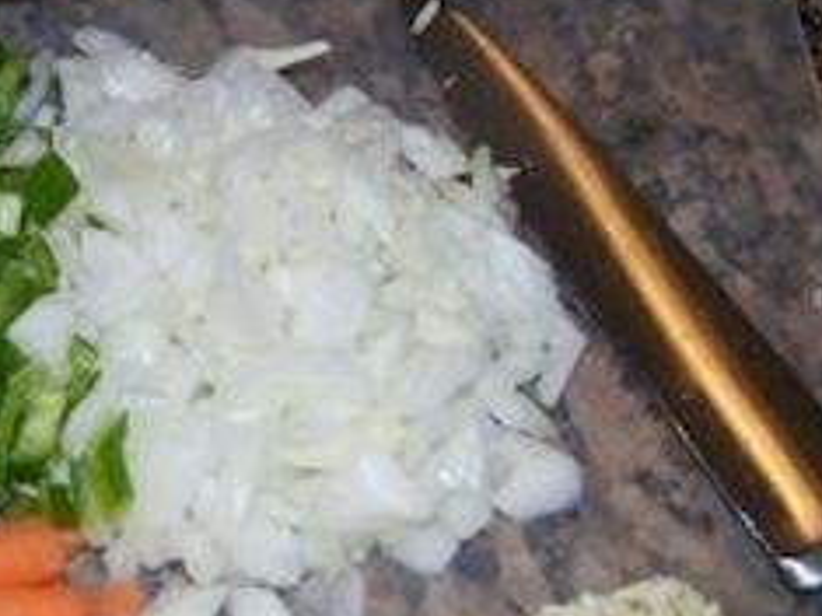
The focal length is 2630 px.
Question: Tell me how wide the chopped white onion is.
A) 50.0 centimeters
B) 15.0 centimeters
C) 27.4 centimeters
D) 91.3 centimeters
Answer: B

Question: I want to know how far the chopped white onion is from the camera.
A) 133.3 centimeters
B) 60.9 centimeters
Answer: B

